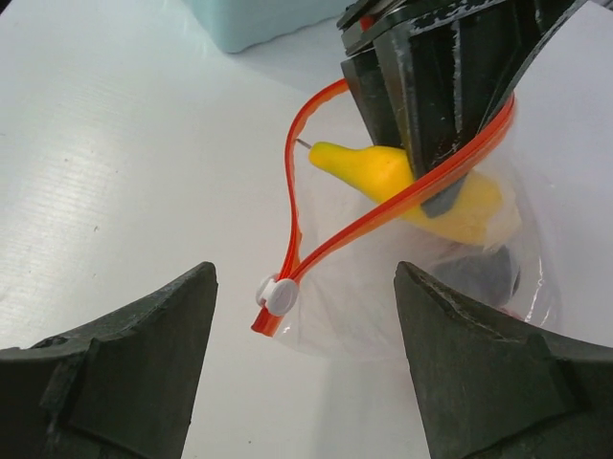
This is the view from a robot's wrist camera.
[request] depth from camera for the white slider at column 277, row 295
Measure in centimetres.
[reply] approx. 14.9 cm
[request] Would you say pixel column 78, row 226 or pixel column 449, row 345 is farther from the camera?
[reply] pixel column 78, row 226
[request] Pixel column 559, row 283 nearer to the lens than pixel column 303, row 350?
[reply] no
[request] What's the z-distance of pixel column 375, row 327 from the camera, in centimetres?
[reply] approx. 30.2 cm
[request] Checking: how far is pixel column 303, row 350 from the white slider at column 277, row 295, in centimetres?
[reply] approx. 14.9 cm
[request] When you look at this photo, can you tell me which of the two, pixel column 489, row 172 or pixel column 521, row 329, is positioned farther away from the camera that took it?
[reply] pixel column 489, row 172
